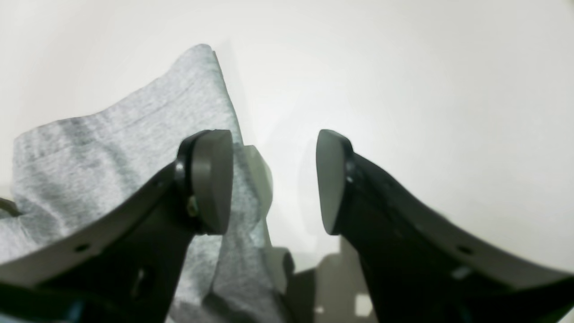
Please report the distance between the lens and the spot at pixel (212,49). Around 151 mm.
Is the separation between the point at (135,133) and the camera under 67 mm? True or false? False.
Less than 56 mm between the lens and the spot at pixel (499,128)? True or false? False.
In terms of distance to the camera, which is greater: the spot at pixel (304,37) or the spot at pixel (60,184)? The spot at pixel (60,184).
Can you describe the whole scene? Two black gripper fingers reach in from the bottom of the view over a pale, plain surface. A crumpled piece of heathered grey fabric lies on the left and runs down under the gripper. The right side of the surface is mostly empty.
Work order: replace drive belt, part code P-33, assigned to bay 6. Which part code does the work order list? P-33
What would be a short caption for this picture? Black gripper over grey cloth
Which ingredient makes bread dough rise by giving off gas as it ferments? Yeast
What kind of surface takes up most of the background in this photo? It is a plain, smooth, pale surface.
